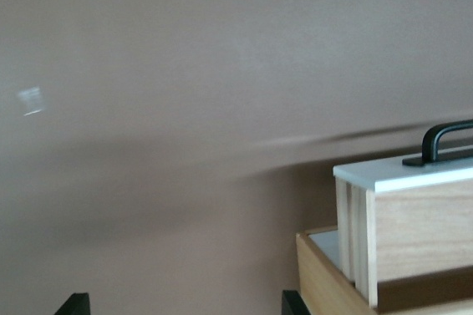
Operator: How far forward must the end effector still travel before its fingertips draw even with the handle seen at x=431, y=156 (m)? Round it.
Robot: ~0.14 meters
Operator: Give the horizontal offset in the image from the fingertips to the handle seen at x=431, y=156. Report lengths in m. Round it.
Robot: right: 0.22 meters
